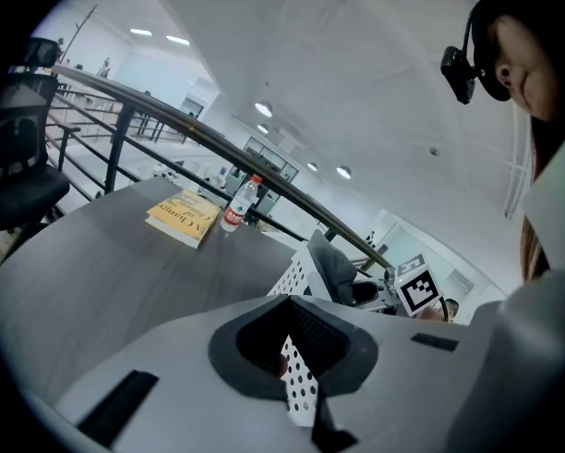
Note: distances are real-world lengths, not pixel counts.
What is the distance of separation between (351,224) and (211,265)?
5129 mm

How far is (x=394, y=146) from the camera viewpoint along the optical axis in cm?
260.5

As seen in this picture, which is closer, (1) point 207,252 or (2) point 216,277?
(2) point 216,277

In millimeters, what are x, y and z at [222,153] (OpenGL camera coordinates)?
(-274, 326, -564)

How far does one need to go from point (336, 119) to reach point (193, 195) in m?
4.417

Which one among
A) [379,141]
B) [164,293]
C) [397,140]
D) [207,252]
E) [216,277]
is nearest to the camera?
[164,293]

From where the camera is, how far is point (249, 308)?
0.265ft

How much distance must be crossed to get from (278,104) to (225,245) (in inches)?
211.23

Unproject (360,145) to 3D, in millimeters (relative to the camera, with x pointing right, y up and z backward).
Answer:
(2301, 2413, -3481)

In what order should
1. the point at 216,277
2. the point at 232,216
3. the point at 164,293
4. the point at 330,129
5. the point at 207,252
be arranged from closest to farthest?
the point at 164,293, the point at 216,277, the point at 207,252, the point at 232,216, the point at 330,129

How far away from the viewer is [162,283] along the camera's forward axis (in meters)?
0.215

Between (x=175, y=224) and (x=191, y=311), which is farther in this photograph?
(x=175, y=224)

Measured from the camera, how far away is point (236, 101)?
13.267ft

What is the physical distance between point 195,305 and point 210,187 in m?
0.570

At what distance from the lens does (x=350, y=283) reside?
26.5cm

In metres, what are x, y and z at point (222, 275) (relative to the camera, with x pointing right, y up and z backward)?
(-0.155, -0.124, -0.333)

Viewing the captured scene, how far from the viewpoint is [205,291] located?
10.48 inches

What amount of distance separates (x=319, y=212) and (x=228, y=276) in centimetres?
61.0

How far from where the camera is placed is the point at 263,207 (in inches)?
306.42

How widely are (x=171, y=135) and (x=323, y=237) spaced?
4.778 metres

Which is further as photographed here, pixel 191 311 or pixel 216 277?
pixel 216 277

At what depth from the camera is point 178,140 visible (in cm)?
319.3

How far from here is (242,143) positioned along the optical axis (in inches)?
227.04
